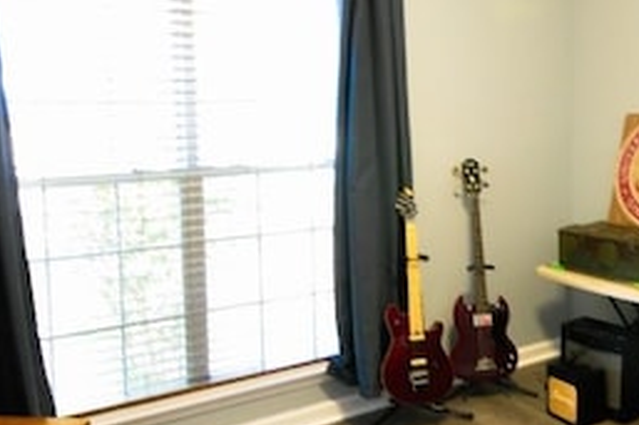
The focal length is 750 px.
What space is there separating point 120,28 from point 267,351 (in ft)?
4.53

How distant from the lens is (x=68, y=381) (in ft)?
9.72

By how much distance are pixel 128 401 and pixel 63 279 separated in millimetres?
514

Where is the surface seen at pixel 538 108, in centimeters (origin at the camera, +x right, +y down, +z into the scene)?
(111, -53, 367)

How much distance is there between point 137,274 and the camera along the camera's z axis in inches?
119

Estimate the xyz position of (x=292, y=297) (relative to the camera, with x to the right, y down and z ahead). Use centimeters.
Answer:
(-9, 35, 330)

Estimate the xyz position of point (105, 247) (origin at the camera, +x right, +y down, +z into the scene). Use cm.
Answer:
(-73, 12, 296)

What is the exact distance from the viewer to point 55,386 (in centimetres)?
295

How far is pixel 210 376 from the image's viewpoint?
3.18 meters

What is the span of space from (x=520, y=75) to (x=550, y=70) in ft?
0.66

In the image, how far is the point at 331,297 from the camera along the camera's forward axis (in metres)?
3.35

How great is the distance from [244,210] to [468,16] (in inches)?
53.2

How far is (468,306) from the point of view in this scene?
11.1ft

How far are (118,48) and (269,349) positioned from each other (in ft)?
4.32

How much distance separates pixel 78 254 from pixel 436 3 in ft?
5.82

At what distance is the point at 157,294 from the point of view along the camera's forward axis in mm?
3054

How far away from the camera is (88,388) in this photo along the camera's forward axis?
2992mm

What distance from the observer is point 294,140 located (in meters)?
3.23
